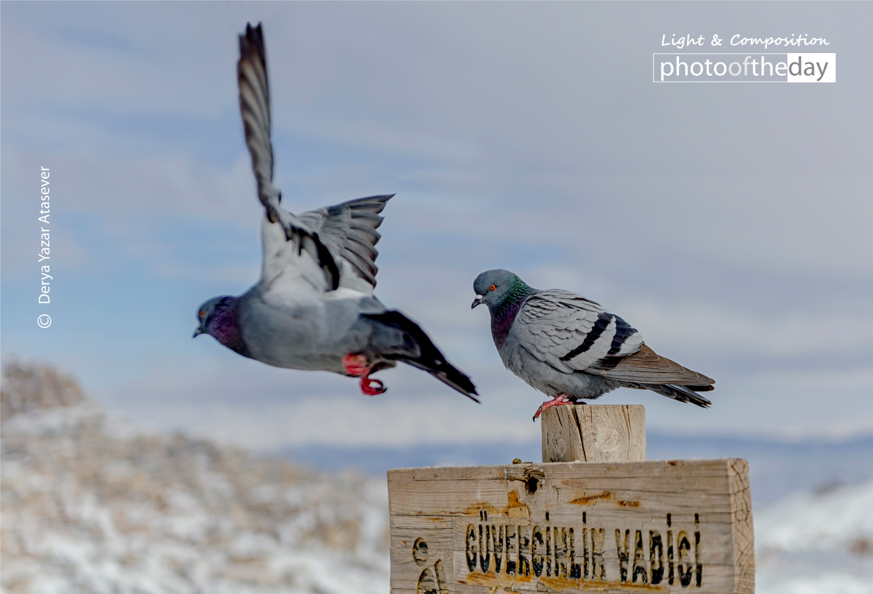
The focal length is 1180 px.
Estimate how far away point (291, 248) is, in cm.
116.0
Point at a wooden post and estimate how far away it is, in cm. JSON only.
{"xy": [595, 433], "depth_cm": 124.7}
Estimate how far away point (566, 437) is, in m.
1.25
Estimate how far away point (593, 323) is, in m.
1.26
